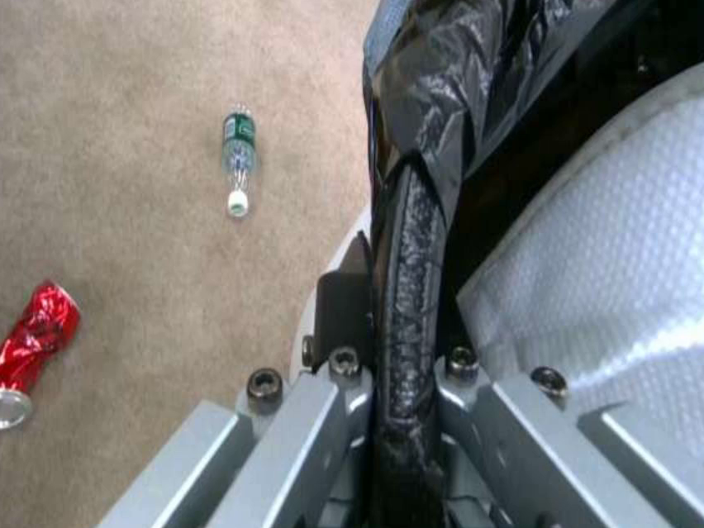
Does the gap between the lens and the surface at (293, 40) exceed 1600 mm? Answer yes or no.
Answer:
no
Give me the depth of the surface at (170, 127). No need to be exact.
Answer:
710 mm
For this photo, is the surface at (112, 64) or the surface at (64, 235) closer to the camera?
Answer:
the surface at (64, 235)
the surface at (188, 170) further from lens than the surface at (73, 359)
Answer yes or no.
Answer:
yes
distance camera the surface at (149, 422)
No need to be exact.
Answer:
486 mm
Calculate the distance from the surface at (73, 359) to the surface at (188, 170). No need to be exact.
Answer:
301 mm
